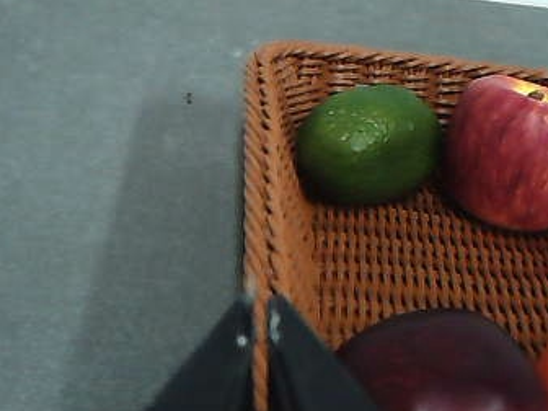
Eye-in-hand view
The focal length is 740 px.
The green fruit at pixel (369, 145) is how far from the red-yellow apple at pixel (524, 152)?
Roughly 6.9 cm.
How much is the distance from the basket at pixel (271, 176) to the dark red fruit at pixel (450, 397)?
Roughly 11.6 cm.
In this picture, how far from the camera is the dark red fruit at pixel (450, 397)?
Roughly 20.5 cm.
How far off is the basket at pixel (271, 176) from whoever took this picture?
Roughly 28.9 cm.
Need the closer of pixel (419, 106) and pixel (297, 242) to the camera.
Pixel (297, 242).
